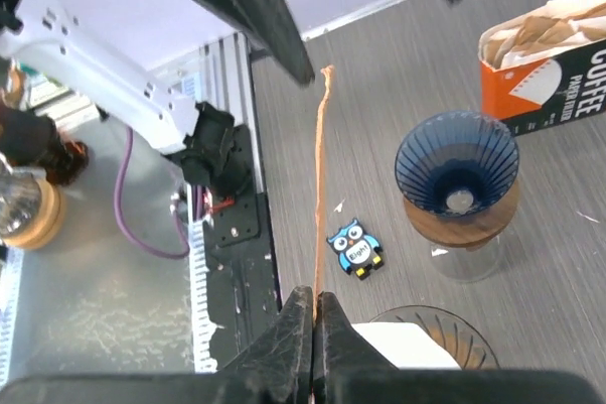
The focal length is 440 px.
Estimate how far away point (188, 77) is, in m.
0.782
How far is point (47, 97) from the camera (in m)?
0.902
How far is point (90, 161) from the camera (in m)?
0.789
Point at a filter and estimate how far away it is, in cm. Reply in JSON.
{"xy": [458, 152], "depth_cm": 38.1}
